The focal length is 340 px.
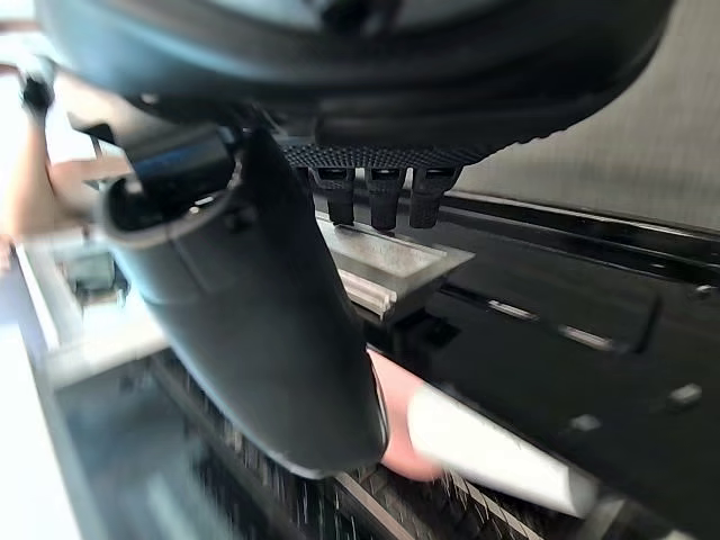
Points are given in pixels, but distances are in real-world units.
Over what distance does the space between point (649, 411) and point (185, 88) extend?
6.29 inches

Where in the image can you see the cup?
(495,451)

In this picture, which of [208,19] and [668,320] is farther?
[668,320]

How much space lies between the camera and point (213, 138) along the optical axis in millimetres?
45

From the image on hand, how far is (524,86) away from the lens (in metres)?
0.041

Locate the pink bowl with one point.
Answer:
(394, 440)

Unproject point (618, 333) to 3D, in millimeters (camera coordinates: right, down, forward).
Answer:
(114, 26, 154)

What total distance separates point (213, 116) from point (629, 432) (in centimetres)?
14.7

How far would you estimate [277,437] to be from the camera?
6.7cm

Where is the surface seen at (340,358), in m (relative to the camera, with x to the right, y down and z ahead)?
(-0.005, 0.014, 0.060)

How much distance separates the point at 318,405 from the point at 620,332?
0.154 m

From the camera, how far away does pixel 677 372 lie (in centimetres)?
13.0

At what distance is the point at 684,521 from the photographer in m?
0.089

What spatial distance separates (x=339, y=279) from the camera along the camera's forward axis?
0.060m

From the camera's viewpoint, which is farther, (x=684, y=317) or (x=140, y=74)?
(x=684, y=317)

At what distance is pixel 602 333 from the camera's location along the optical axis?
0.513 feet

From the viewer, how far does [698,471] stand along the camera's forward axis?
3.98 inches

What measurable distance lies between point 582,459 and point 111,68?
5.73 inches
